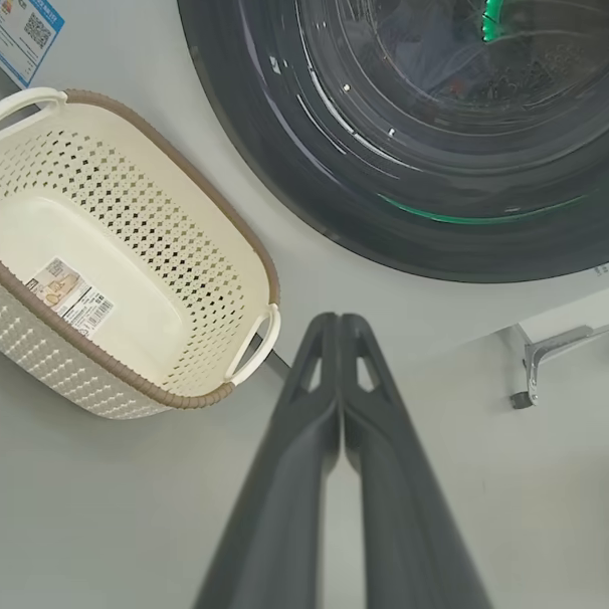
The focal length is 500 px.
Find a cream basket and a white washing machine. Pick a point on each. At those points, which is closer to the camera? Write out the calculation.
Cream basket: at (71, 195), depth ≈ 54.7 cm
White washing machine: at (550, 105), depth ≈ 43.6 cm
Depths: 43.6 < 54.7
Closer: white washing machine
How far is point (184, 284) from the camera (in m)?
0.60
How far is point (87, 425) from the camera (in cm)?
48.3
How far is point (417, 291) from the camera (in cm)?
55.1
